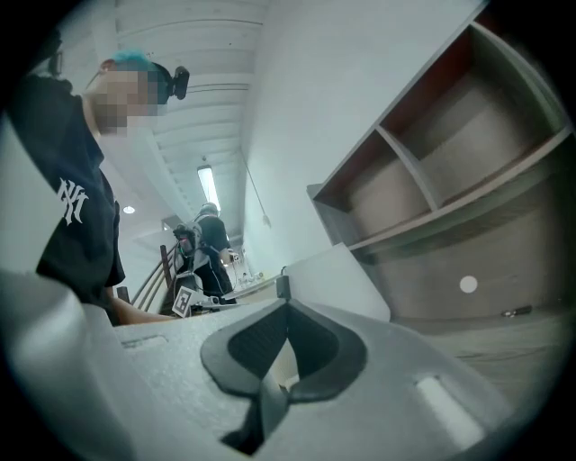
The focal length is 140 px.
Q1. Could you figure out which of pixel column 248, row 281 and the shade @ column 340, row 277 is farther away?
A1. pixel column 248, row 281

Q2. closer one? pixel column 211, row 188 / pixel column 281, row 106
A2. pixel column 281, row 106

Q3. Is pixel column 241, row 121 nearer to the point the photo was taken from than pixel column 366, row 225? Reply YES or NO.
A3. NO

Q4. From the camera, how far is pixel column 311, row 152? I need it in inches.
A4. about 23.8 in

